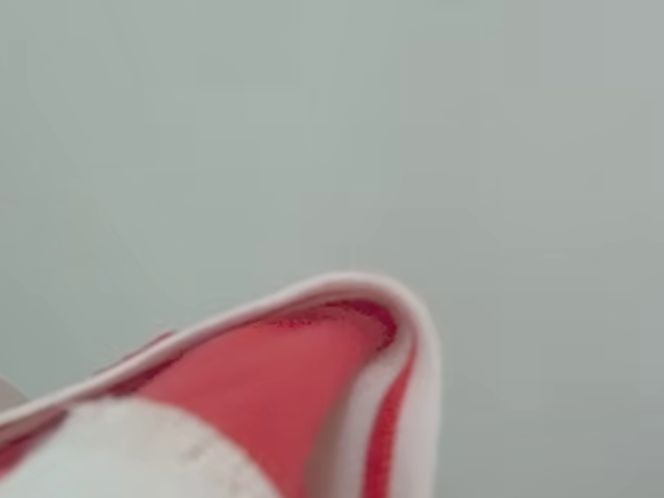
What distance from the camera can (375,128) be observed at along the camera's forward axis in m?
0.58

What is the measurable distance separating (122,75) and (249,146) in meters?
0.14

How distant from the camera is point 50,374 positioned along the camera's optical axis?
90.3 centimetres

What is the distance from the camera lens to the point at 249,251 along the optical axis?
2.220 feet

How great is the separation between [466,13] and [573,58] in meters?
0.07

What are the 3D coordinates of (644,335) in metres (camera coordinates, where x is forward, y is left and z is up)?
(0.521, -0.205, -0.058)

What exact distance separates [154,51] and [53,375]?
43.7cm

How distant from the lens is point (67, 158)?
0.76 meters

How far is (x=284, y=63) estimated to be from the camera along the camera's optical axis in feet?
1.96

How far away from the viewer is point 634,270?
1.677 ft

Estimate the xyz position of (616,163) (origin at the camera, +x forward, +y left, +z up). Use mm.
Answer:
(496, -175, 53)

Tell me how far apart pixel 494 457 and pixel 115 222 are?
0.42 metres

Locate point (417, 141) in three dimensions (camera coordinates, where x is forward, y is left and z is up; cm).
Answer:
(56.1, -5.8, 7.6)

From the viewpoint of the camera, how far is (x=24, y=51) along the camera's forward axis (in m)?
0.74

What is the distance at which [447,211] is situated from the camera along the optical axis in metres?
0.57

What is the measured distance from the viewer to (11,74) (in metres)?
0.76

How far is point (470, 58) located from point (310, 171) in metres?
0.16

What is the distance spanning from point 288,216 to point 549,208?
0.705ft
